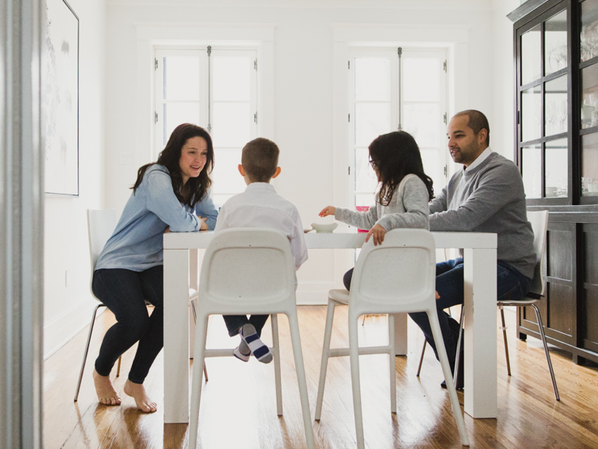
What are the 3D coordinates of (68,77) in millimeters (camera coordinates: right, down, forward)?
(-1440, -917, 3668)

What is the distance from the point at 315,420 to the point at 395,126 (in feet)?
11.6

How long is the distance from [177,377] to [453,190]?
5.50ft

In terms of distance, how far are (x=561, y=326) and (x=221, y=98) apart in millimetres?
3144

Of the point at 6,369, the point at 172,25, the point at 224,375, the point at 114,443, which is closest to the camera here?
the point at 6,369

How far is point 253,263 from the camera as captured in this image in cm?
189

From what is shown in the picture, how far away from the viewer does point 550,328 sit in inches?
138

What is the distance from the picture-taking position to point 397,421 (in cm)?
226

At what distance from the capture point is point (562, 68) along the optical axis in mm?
3416

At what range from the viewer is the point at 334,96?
514 centimetres

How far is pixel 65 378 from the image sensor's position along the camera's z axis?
109 inches

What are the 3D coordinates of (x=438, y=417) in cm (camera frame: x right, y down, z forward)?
(51, 71, 231)

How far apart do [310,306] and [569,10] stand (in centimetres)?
285

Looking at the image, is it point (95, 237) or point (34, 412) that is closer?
point (34, 412)

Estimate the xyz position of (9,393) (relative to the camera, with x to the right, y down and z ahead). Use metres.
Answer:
(-0.41, 0.24, 0.85)

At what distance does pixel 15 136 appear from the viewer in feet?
2.80

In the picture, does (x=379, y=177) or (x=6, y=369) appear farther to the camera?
(x=379, y=177)

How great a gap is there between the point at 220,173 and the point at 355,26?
1.68m

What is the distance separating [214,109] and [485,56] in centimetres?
236

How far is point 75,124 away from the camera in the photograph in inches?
152

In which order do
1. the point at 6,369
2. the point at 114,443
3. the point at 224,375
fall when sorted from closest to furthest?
the point at 6,369
the point at 114,443
the point at 224,375

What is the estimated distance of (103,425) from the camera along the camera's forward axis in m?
2.14

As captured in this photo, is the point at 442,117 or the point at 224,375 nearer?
the point at 224,375
